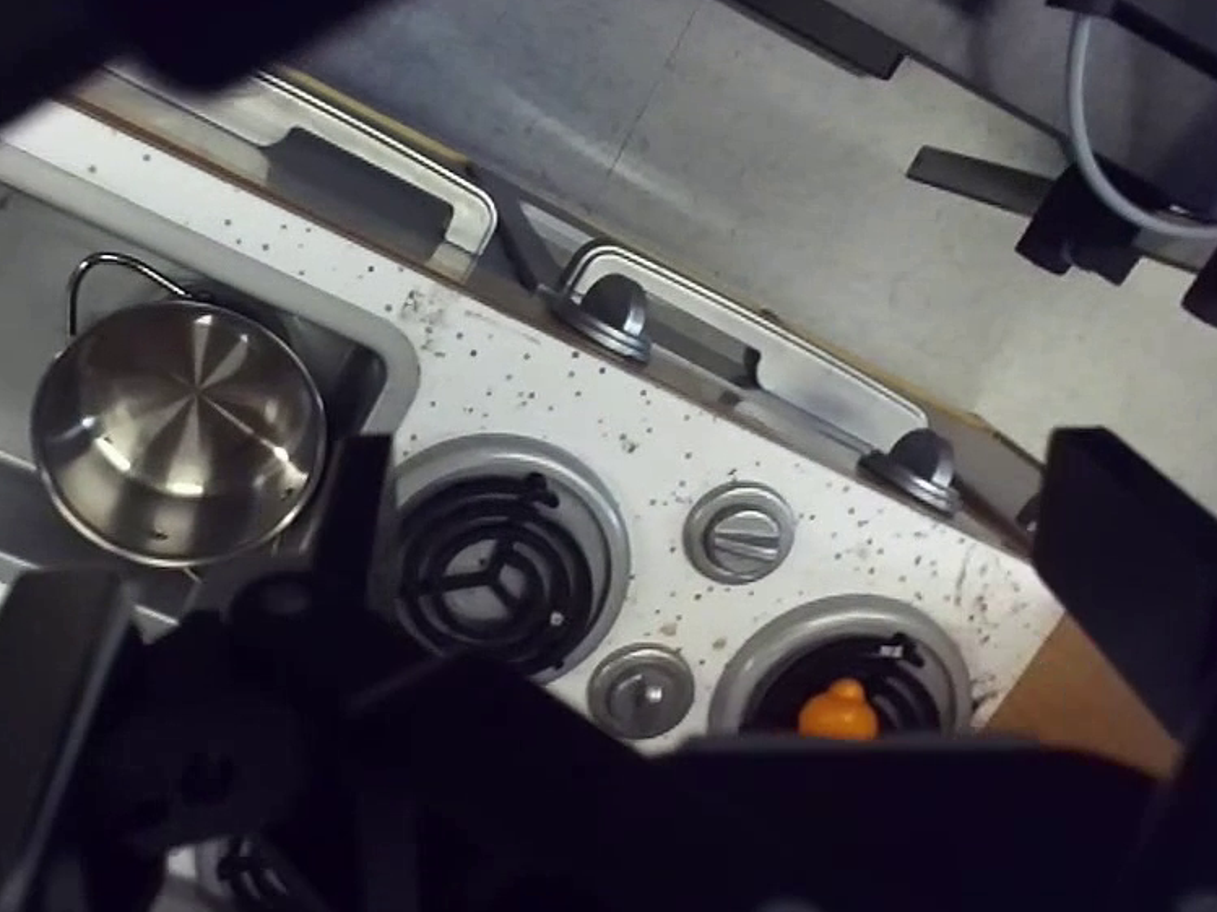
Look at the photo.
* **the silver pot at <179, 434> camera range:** 555 mm.
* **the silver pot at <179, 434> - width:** 132 mm.
